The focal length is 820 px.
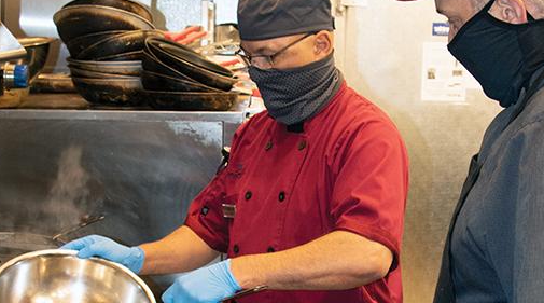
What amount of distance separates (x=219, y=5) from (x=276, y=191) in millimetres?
2549

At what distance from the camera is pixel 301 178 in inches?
74.2

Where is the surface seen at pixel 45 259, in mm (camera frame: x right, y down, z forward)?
(-491, 234, 1796)

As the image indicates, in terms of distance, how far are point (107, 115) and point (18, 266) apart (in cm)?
59

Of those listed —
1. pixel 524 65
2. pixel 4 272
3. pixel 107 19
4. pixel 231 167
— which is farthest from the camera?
pixel 107 19

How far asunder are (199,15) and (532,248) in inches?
134

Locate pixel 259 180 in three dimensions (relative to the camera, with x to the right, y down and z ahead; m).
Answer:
(-0.03, 0.07, 1.98)

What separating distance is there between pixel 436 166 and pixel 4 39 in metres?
2.75

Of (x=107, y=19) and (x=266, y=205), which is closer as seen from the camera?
(x=266, y=205)

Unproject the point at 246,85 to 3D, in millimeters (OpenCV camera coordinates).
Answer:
(-96, -245, 3066)

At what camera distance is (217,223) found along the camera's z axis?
210 cm

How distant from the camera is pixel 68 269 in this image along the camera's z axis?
5.99ft

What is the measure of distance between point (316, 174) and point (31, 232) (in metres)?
0.87

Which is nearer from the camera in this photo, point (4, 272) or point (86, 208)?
point (4, 272)

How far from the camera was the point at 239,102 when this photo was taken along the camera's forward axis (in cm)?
266

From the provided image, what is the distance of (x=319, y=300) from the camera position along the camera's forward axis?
1857 millimetres

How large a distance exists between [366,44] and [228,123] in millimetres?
2224

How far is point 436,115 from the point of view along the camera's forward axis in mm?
4335

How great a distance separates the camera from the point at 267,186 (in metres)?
1.96

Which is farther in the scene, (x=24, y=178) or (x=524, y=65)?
(x=24, y=178)

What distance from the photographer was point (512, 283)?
1118 mm

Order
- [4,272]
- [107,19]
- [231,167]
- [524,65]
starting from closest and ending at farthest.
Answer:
[524,65], [4,272], [231,167], [107,19]

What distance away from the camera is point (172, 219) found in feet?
7.38
